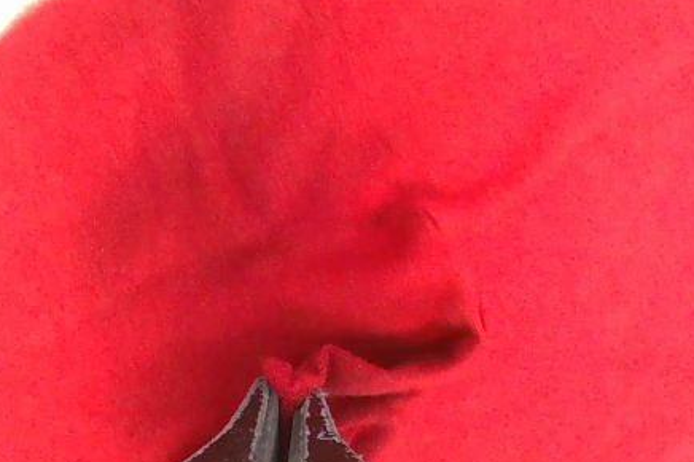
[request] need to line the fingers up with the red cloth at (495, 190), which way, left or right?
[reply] Right.
